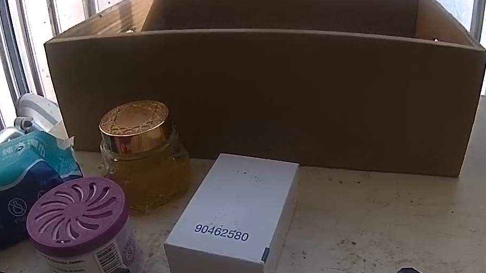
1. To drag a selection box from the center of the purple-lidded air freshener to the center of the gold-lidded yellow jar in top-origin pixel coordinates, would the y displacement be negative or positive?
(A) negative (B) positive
A
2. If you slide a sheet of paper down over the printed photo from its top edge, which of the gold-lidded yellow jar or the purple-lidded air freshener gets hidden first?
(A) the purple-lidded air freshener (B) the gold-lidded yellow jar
B
